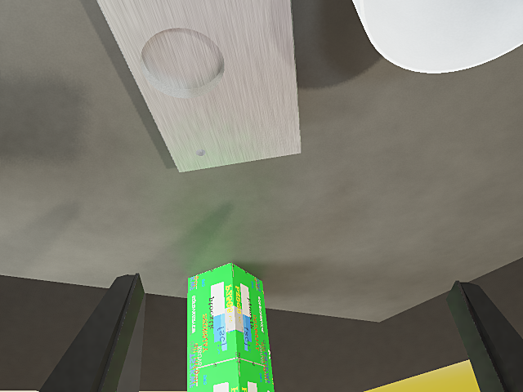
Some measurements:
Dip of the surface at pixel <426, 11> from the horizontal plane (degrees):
87
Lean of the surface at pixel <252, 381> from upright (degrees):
0
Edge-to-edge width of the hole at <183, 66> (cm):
3.7
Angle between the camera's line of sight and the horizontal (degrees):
35
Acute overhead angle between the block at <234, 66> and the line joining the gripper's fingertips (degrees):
82
